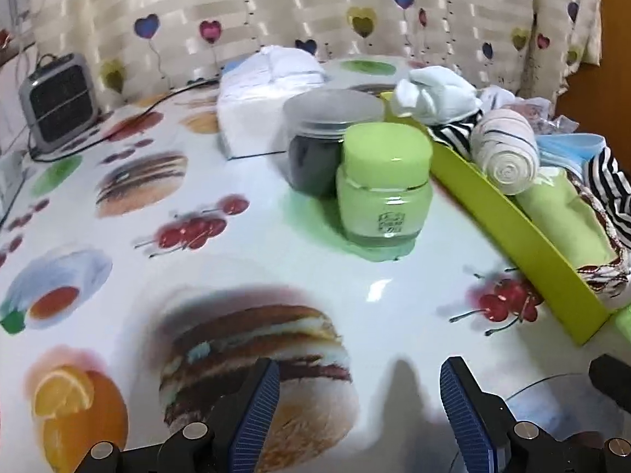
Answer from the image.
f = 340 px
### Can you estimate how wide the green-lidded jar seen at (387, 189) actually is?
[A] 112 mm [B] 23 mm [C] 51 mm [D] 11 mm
[C] 51 mm

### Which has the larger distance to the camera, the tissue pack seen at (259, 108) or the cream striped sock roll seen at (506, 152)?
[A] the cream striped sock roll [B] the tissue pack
[B] the tissue pack

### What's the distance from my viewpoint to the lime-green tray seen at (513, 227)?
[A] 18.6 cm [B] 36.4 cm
[A] 18.6 cm

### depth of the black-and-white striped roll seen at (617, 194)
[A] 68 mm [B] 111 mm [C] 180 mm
[C] 180 mm

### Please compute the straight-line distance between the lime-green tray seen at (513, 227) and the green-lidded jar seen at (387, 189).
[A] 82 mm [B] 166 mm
[A] 82 mm

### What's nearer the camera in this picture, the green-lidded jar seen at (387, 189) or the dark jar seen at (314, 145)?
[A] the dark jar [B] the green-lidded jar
[B] the green-lidded jar

